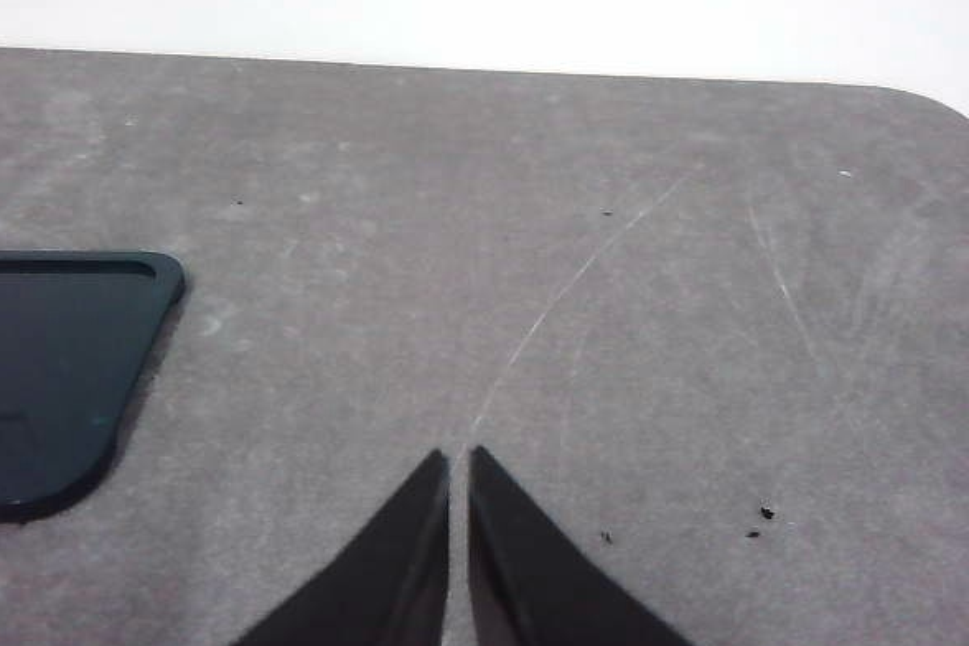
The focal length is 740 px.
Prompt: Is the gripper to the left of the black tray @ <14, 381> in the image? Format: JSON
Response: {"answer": false}

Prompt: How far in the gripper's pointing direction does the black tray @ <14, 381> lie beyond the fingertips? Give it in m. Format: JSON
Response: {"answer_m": 0.162}

